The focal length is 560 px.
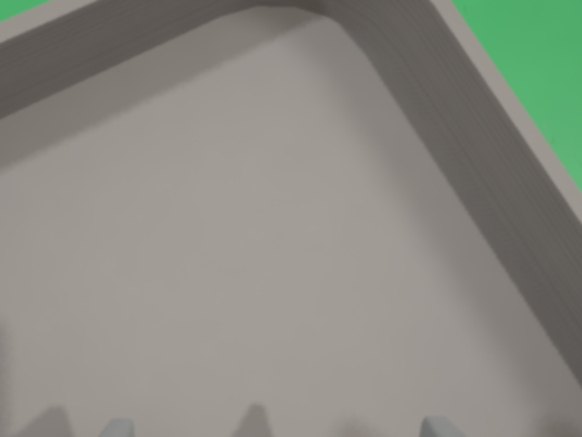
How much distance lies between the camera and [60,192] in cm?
19.9

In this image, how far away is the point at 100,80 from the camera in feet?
0.700

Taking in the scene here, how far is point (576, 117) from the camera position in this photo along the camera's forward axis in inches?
10.08

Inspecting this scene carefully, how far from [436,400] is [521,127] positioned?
3.92 inches

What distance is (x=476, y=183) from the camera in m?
0.227

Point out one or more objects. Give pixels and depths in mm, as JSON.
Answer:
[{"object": "tray", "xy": [197, 280], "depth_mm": 202}]

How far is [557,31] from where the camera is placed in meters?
0.265

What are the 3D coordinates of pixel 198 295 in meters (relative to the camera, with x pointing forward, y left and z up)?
(0.200, 0.034, -0.028)

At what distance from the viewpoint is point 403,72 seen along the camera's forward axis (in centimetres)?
23.3

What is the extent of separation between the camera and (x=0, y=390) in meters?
0.178

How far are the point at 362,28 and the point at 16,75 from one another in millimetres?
135

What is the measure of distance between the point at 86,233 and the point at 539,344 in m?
0.175

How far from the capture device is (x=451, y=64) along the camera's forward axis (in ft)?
0.681

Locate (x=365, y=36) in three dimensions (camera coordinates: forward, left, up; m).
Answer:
(0.239, -0.030, 0.074)
